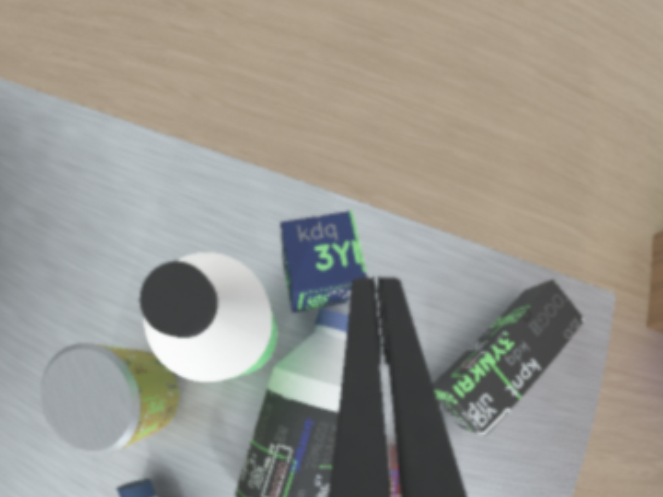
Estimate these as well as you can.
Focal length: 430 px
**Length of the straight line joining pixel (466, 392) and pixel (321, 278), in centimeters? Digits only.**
15.1

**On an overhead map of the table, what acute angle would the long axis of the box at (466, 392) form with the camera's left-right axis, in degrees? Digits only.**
39

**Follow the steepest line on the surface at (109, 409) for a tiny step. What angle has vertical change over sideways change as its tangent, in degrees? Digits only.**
0

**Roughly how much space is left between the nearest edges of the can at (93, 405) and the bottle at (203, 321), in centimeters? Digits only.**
3.1

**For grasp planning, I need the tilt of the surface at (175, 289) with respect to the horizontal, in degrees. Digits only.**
0

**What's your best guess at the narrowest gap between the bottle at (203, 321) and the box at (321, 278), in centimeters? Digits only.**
1.5

